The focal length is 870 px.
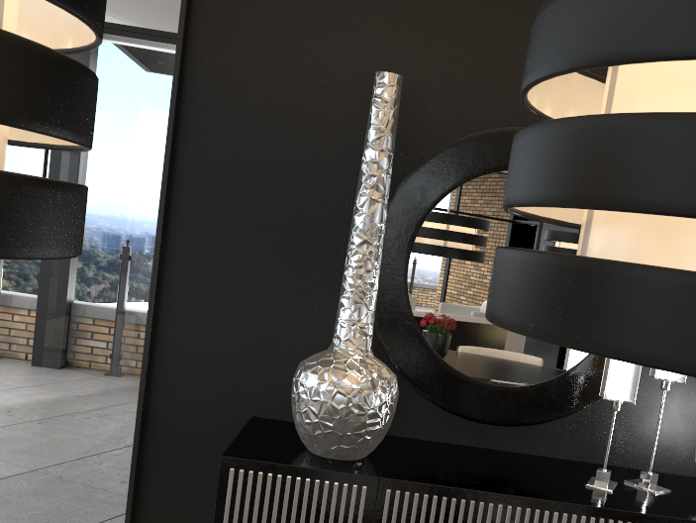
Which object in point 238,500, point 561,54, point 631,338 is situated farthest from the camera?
point 238,500

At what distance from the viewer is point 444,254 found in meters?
3.13

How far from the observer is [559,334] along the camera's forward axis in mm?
610

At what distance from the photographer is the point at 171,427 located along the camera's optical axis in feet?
10.5

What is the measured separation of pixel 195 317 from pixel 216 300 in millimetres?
97

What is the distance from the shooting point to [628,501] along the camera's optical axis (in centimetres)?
266

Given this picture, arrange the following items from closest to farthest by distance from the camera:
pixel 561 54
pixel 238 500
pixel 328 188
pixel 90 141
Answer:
pixel 561 54 < pixel 90 141 < pixel 238 500 < pixel 328 188

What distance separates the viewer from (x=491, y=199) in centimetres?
312

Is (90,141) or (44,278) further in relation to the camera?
(44,278)

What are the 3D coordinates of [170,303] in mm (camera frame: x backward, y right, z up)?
(-3194, -634, -154)

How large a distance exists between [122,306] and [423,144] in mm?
1220

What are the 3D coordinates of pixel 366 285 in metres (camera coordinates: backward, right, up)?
(-2.74, 0.06, -0.08)

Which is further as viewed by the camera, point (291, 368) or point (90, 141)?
point (291, 368)

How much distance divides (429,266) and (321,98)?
698mm

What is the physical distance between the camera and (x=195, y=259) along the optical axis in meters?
3.19

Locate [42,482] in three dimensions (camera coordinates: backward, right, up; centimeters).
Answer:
(-322, -112, -81)

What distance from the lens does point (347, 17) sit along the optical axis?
3142mm

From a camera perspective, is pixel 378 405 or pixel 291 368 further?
pixel 291 368

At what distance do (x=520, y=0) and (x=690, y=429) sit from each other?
1.66 meters

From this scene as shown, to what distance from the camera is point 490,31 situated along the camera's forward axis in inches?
123

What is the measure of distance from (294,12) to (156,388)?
4.64 ft

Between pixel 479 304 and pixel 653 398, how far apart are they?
2.43 feet

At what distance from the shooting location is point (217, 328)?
3.19 m
